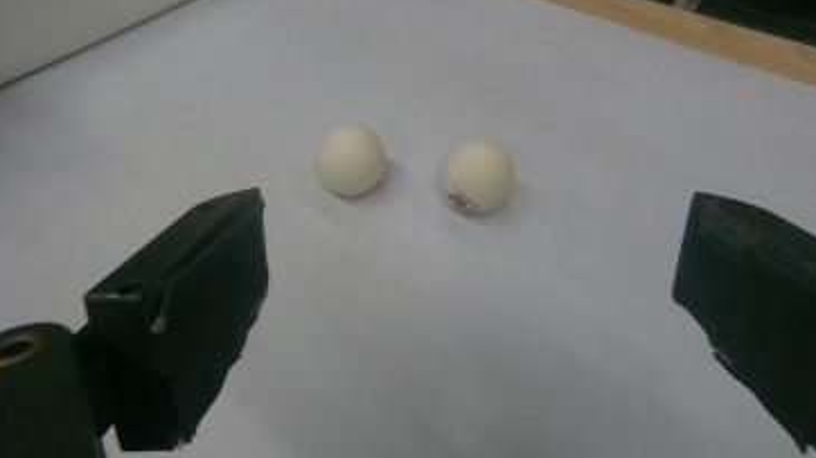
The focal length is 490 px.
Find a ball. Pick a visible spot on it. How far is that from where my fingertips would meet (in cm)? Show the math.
Where the fingertips would meet: at (459, 217), depth ≈ 11.2 cm
Ball: at (476, 163), depth ≈ 24.8 cm
Forward = object depth - fingertip depth = 24.8 - 11.2 = 13.6 cm
Right of the fingertips ≈ 1.9 cm
Down from the fingertips ≈ -1.9 cm
Straight-line distance = √(forward² + right² + down²) = √(13.6² + 1.9² + (-1.9)²) = 13.9 cm
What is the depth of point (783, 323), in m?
0.068
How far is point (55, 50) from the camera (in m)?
0.363
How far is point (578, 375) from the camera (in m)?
0.212
